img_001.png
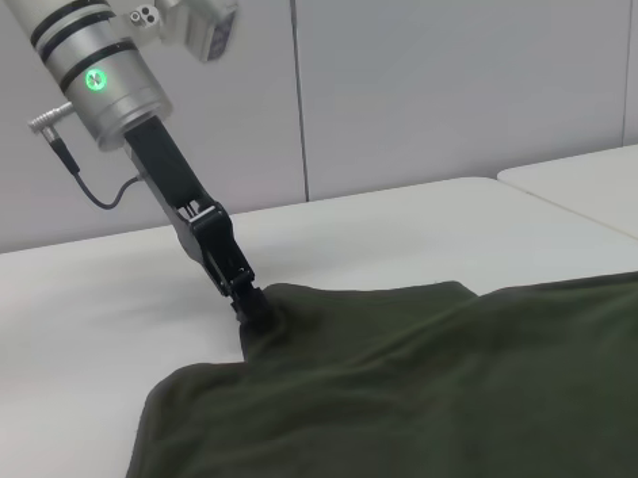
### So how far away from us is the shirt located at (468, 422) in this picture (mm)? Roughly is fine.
Approximately 440 millimeters.

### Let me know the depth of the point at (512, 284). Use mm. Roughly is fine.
Approximately 628 millimeters.

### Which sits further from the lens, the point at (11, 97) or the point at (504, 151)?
The point at (504, 151).

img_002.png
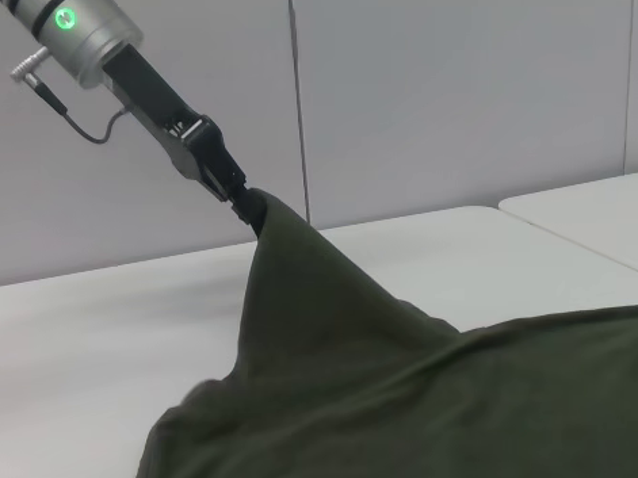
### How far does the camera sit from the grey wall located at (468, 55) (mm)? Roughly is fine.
Approximately 877 millimeters.

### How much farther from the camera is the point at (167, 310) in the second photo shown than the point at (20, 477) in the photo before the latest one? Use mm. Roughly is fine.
262 millimeters.

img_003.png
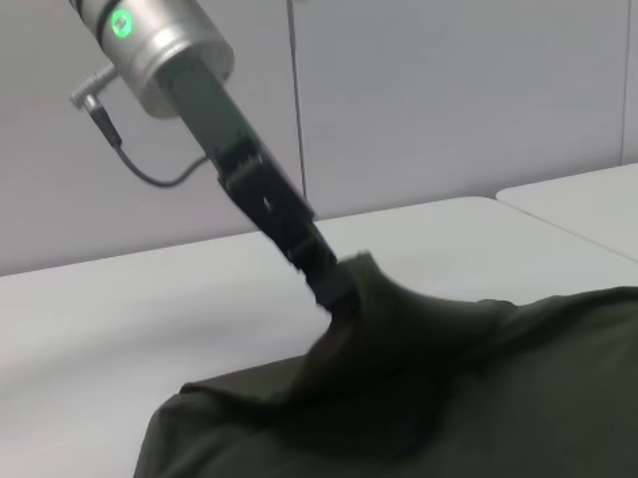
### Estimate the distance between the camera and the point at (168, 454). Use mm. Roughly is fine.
Approximately 454 millimeters.

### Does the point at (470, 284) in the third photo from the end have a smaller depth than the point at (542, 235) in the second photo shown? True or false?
True.

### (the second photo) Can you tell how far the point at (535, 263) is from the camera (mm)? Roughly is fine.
Approximately 735 millimeters.

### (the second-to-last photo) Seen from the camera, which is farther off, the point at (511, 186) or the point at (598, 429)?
The point at (511, 186).

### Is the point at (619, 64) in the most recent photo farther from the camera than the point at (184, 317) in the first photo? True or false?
True.

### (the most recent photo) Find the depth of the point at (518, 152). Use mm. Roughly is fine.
Approximately 942 millimeters.

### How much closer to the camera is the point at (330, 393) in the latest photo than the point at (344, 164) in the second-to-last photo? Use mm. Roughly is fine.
372 millimeters.

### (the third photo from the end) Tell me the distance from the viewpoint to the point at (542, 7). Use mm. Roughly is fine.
Approximately 893 millimeters.

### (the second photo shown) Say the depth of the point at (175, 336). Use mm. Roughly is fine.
Approximately 644 millimeters.

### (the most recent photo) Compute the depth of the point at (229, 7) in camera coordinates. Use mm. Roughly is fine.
Approximately 781 millimeters.

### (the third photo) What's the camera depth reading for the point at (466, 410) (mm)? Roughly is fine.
Approximately 479 millimeters.

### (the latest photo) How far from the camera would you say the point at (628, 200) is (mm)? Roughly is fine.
Approximately 857 millimeters.

